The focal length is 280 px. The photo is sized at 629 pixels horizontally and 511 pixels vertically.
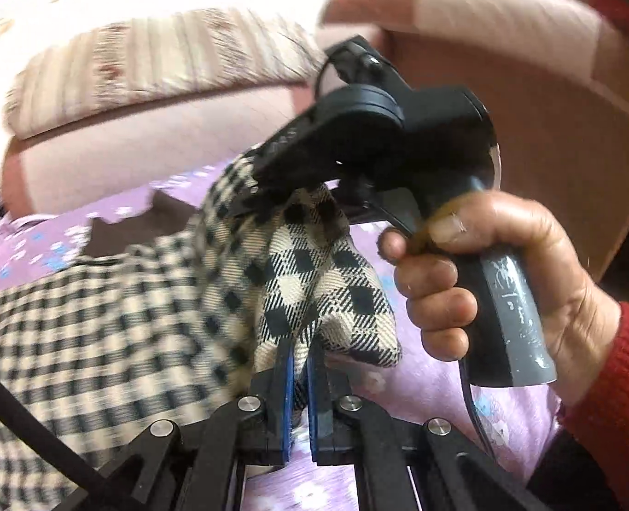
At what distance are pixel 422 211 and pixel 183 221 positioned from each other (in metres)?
0.312

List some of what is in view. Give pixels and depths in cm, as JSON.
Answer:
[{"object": "purple flowered bedsheet", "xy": [430, 381], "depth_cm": 21.7}, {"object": "pink headboard", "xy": [141, 146], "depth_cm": 46.9}, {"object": "striped bolster", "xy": [155, 63], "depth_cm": 41.2}, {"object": "black-and-cream checked garment", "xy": [118, 326], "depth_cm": 18.8}]

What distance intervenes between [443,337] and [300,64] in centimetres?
69.4

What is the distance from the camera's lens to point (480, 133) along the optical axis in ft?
0.313

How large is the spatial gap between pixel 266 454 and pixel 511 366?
0.102 meters

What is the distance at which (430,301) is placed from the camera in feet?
0.391

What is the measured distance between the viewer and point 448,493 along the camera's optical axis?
0.134 ft

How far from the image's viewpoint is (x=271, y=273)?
0.143m

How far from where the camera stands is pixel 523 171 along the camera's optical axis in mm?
452

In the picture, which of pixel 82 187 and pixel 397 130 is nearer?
pixel 397 130

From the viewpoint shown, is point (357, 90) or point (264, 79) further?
point (264, 79)

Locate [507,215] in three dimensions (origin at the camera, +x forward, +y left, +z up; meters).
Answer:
(0.096, -0.079, 0.018)

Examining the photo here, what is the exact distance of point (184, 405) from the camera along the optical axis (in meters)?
0.149

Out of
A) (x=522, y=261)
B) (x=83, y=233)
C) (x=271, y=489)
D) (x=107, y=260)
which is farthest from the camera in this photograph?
(x=83, y=233)

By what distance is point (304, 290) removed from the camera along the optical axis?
0.140m

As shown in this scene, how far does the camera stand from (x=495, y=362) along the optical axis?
0.321 feet

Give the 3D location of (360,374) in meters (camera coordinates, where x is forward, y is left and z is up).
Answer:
(0.220, -0.040, -0.099)

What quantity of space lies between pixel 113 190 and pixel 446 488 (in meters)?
0.642
